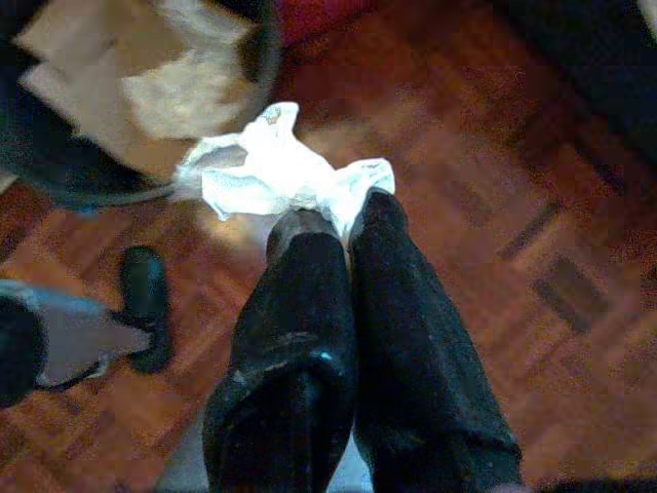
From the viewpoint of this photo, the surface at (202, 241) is 63 centimeters away.
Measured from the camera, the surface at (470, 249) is 66 centimeters away.
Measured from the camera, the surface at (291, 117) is 11 centimeters away.
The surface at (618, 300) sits 67 centimeters from the camera.
